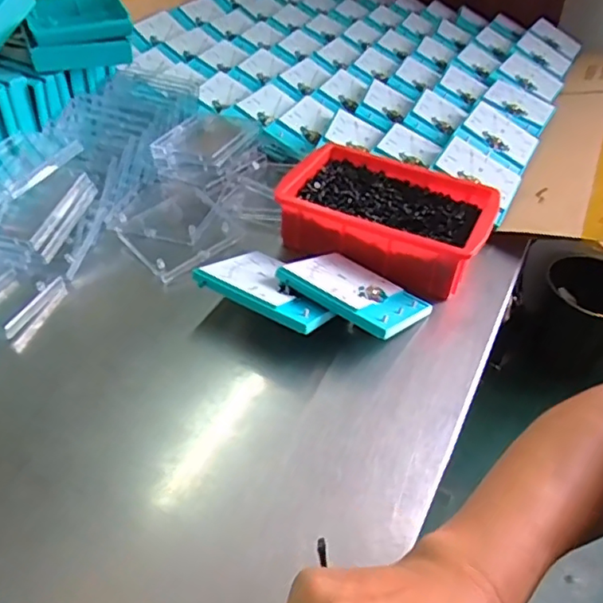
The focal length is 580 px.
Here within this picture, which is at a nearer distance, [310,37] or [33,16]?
[33,16]

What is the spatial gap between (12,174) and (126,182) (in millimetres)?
111

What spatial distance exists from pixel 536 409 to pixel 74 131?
3.793 feet

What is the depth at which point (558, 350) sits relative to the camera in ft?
5.440

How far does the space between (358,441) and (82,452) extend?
0.639ft

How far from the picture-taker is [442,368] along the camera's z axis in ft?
1.591

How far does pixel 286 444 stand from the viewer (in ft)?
1.372

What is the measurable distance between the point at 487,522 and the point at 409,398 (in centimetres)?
18.6

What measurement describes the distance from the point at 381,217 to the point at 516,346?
1.224 meters

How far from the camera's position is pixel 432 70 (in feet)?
2.927

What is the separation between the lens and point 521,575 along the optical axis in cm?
24.5

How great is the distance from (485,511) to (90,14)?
69.1cm

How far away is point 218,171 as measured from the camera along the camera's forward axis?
0.633 meters

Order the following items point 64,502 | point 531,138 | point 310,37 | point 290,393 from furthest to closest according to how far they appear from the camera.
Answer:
point 310,37 > point 531,138 > point 290,393 > point 64,502

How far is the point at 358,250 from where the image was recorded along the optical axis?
559 mm

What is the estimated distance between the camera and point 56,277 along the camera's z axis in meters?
0.537

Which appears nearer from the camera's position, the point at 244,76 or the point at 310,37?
the point at 244,76

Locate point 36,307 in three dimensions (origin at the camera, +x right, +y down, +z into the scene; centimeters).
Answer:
(-22.9, 0.6, 51.1)

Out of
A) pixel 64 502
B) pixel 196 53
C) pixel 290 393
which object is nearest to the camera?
pixel 64 502

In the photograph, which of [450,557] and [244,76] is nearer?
[450,557]

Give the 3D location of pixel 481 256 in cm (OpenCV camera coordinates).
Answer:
(19.3, -4.6, 61.5)

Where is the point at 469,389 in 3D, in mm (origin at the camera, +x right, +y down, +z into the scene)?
(143, 75, 479)

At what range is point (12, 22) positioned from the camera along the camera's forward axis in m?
0.630
